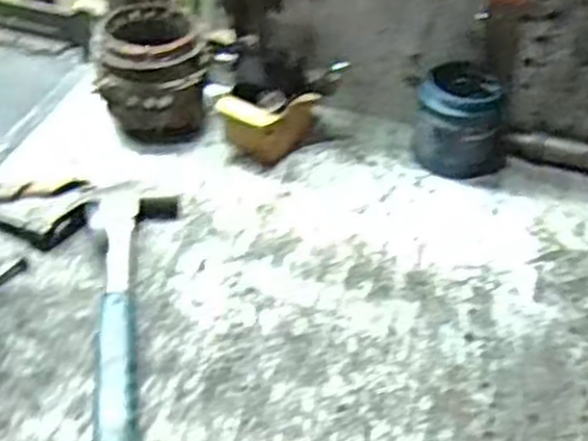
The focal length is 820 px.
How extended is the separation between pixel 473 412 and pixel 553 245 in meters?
0.24

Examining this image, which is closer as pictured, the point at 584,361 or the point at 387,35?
the point at 584,361

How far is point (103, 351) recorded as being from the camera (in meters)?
0.70

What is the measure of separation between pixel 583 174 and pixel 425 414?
40.8 cm

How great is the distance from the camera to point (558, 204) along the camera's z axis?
2.993 feet

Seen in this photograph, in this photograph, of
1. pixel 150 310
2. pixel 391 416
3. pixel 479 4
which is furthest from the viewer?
pixel 479 4

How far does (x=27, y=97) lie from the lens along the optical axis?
3.442ft

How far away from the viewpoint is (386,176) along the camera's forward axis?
36.59 inches

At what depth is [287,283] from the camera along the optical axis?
2.616ft

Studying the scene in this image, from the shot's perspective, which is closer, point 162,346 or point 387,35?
point 162,346

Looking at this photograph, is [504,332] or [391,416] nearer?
[391,416]

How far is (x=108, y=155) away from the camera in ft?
3.10

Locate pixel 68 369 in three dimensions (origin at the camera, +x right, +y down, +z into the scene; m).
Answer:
(-0.194, 0.129, 0.700)

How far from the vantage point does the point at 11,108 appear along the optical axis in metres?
1.03

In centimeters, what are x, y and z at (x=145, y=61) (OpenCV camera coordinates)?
(-16.2, -17.3, 88.9)

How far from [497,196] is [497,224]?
49 mm

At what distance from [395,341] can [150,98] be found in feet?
1.28

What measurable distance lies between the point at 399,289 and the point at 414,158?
0.21 meters

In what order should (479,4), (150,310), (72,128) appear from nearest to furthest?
1. (150,310)
2. (479,4)
3. (72,128)

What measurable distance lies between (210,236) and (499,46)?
1.260 feet

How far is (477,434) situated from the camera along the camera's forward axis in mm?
676

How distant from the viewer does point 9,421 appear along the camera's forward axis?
2.177 ft

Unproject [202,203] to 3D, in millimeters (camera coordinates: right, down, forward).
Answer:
(-99, -19, 882)
